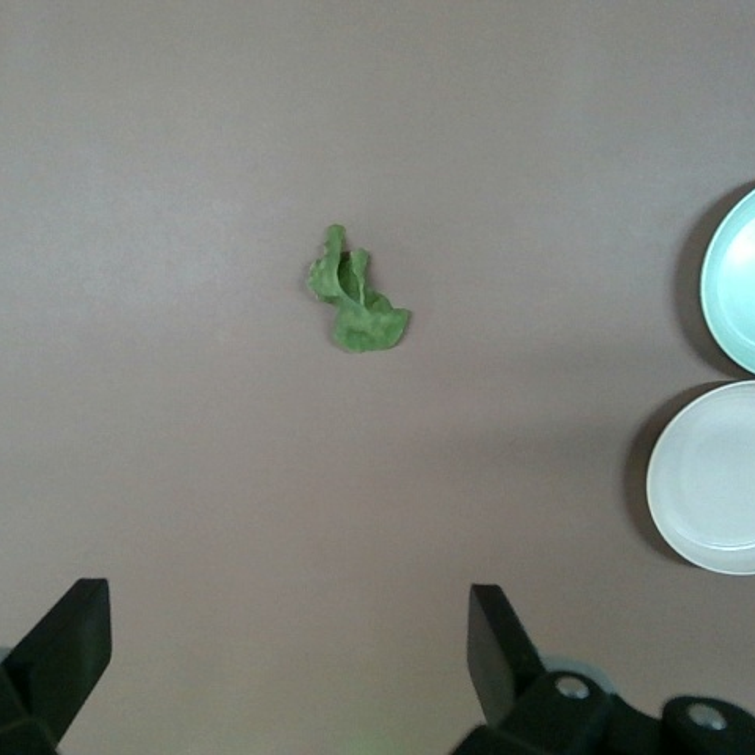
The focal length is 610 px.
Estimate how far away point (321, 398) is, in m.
0.623
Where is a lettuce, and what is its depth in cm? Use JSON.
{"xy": [354, 294], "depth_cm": 57.7}
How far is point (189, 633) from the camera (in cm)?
66.9
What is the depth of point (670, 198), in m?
0.579
